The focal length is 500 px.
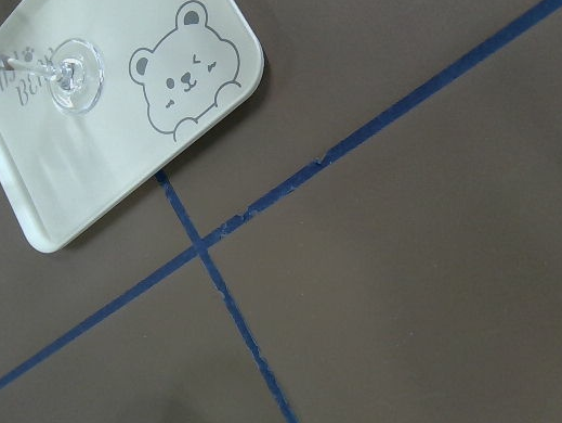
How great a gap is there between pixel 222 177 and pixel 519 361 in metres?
0.255

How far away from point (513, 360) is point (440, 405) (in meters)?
0.061

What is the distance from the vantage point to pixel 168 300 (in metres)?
0.449

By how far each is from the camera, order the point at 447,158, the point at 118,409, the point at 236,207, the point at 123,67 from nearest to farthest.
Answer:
1. the point at 447,158
2. the point at 236,207
3. the point at 123,67
4. the point at 118,409

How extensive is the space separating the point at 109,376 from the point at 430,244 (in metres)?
0.330

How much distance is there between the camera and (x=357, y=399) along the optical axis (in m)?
0.381

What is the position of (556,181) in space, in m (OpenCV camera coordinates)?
(0.172, -0.019, 0.313)

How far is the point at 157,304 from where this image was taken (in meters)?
0.454

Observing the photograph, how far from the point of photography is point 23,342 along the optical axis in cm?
53.5

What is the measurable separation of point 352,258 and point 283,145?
3.99 inches

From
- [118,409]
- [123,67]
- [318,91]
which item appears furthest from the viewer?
[118,409]

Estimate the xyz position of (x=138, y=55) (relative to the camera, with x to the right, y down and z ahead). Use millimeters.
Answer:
(-126, -137, 438)

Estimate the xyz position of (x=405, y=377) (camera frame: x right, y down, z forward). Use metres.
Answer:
(0.090, 0.120, 0.365)

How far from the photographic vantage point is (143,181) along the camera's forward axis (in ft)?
1.437

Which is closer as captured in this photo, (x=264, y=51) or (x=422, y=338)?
(x=422, y=338)

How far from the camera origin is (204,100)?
41.2 cm

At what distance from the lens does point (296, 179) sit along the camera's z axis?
38.7cm

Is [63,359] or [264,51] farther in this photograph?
[63,359]

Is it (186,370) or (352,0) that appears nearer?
(352,0)

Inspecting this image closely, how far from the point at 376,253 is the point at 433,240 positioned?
0.042m

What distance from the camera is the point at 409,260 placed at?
0.356 m

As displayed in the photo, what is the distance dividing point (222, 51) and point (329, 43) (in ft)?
0.298

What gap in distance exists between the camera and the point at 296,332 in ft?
1.305
